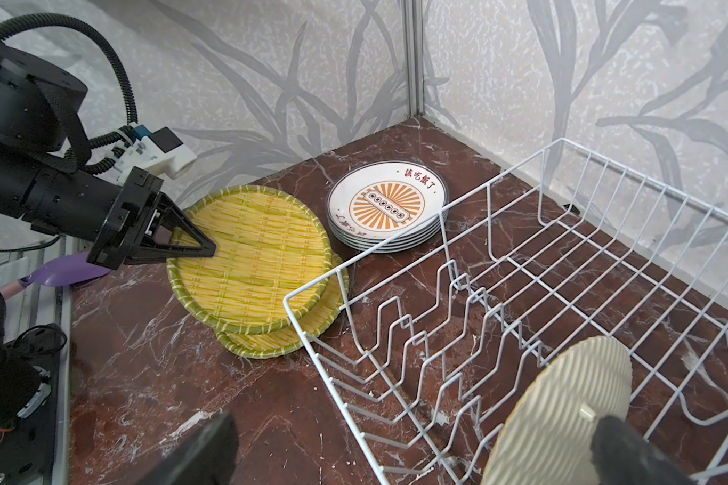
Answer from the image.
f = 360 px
1. Looking down the gripper's axis, how far ahead of the tips is the ribbed cream plate seen at <541, 481>? Reply in plain English.
The gripper's remaining advance to be level with the ribbed cream plate seen at <541, 481> is 7.9 centimeters.
2. Looking down the gripper's axis, how far ahead of the tips is the yellow woven plate seen at <268, 234>? Reply in plain English.
The gripper's remaining advance to be level with the yellow woven plate seen at <268, 234> is 34.4 centimeters.
3. How far left or right of the fingertips is the ribbed cream plate seen at <541, 481>? Reply in plain English.
The side offset from the fingertips to the ribbed cream plate seen at <541, 481> works out to 8.5 centimeters to the right.
4. Looking at the wrist camera feed, what's the up/down separation between the ribbed cream plate seen at <541, 481> and the gripper's pointing line? Reply in plain English.
Viewed through the wrist-mounted camera, the ribbed cream plate seen at <541, 481> is displaced vertically from the gripper's boresight by 15.8 centimeters down.
5. teleop check: sideways distance from claw to the yellow woven plate seen at <268, 234>? Reply in plain English.
The left/right displacement of the yellow woven plate seen at <268, 234> relative to the tool tip is 18.7 centimeters to the left.
